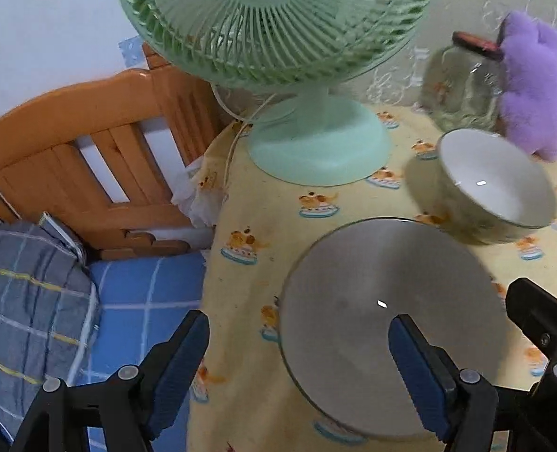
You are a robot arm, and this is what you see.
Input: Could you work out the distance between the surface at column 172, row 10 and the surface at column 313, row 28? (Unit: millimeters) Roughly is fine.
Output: 92 mm or so.
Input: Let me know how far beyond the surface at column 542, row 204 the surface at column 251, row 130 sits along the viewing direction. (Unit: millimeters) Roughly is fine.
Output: It's 161 mm farther away.
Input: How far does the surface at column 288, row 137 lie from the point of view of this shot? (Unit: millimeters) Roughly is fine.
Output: 318 mm.
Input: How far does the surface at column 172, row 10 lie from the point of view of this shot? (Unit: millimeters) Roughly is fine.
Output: The surface at column 172, row 10 sits about 139 mm away.
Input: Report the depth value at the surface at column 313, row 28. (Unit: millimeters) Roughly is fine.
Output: It's 143 mm away.
